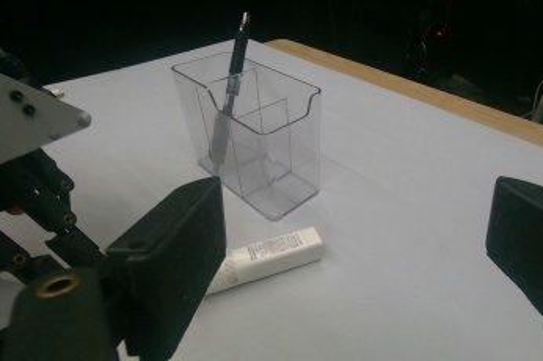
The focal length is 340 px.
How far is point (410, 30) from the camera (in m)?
1.729
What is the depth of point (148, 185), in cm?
32.3
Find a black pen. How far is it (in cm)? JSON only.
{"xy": [222, 129], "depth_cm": 27.4}
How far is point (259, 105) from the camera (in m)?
0.323
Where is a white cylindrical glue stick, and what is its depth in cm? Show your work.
Position in the image: (286, 251)
Edges: (257, 244), (267, 275)
Apparent size = √((267 - 257)² + (275 - 244)²) = 33 px
Physical size ≈ 2.3 cm
Distance = focal length × physical size / apparent size = 340 × 2.3 / 33 = 23.7 cm
